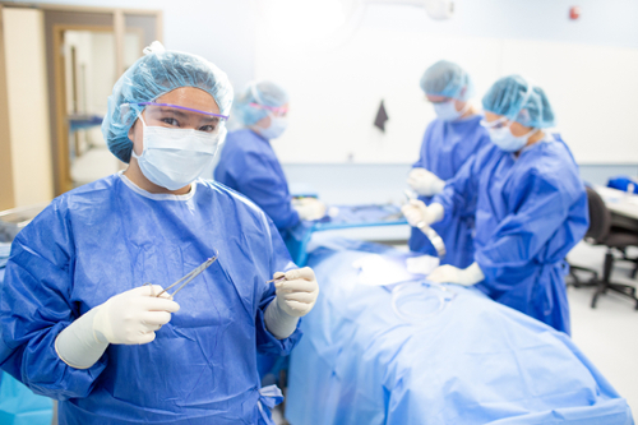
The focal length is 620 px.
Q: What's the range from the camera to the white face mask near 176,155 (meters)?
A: Somewhere near 1.032 m.
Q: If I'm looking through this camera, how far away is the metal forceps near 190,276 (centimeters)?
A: I'd say 100.3 cm.
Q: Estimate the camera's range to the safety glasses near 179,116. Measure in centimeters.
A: Approximately 104.8 cm.
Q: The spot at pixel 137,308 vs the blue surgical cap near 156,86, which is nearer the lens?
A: That would be the spot at pixel 137,308.
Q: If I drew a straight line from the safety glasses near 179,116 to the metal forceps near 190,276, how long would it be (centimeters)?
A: That's roughly 27.2 cm.
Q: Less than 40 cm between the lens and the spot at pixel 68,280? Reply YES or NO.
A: NO
